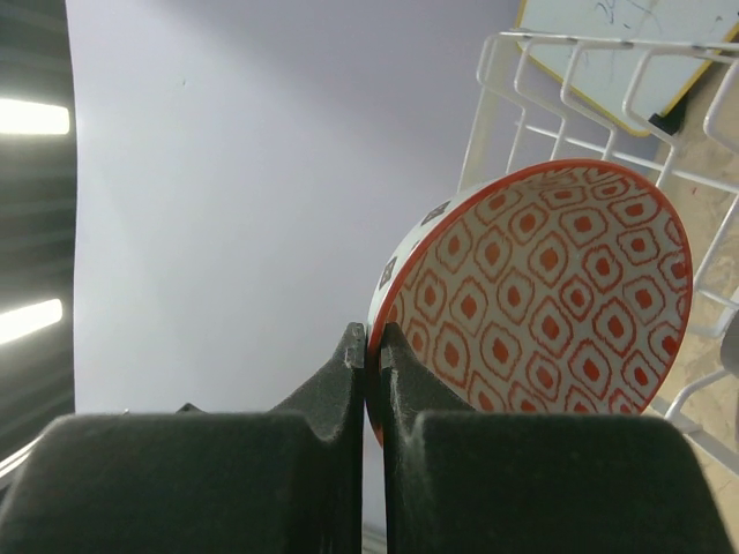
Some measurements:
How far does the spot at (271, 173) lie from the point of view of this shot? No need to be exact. 73 cm
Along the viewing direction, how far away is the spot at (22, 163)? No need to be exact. 148 cm
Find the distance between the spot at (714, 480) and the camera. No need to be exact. 29 cm
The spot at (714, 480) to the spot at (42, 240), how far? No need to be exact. 202 cm
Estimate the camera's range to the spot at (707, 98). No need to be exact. 45 cm
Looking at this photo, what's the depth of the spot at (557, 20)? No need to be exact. 51 cm
